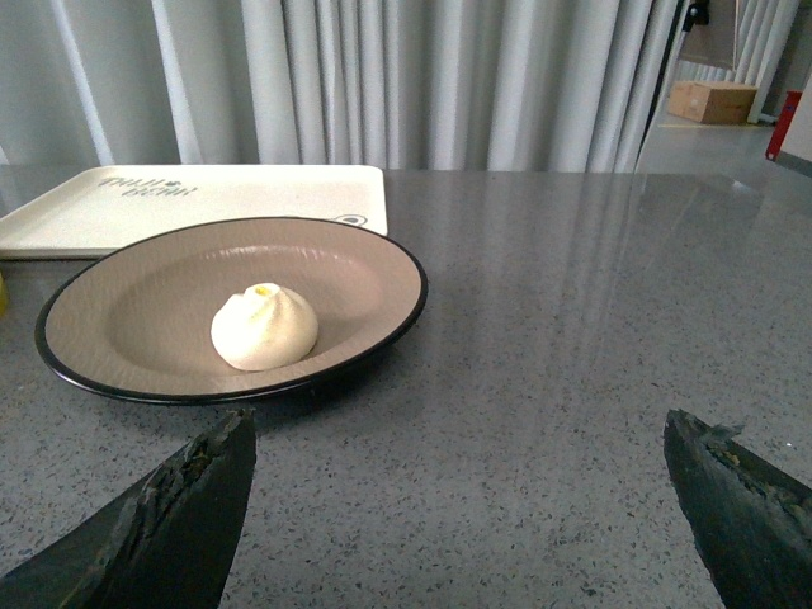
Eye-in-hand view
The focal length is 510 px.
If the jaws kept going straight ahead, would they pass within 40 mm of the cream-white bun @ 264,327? Nope
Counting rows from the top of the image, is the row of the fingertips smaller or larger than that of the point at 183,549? Smaller
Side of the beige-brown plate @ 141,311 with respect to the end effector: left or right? Left
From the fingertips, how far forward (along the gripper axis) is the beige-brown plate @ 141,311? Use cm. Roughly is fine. Approximately 19 cm
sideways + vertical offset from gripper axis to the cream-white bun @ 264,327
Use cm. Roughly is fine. 8 cm left, then 7 cm down
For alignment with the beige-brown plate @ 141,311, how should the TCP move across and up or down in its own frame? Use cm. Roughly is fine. 17 cm left, then 9 cm down
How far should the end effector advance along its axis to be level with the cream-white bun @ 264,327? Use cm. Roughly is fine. Approximately 14 cm
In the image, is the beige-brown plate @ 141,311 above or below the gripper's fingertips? Above
